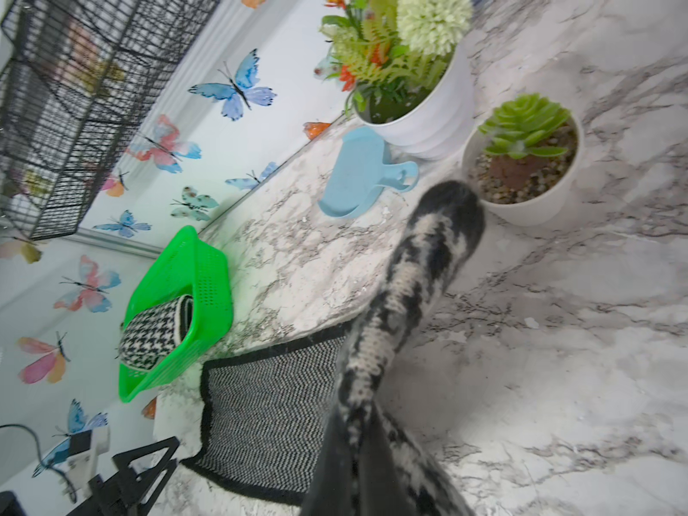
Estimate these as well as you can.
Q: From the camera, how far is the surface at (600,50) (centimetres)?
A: 29.4cm
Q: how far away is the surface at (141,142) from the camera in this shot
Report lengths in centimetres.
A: 57.9cm
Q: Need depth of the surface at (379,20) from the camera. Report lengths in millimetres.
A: 258mm
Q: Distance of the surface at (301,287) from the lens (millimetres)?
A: 504mm
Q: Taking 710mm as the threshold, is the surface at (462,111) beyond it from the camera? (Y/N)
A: N
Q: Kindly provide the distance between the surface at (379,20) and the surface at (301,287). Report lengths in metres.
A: 0.365m
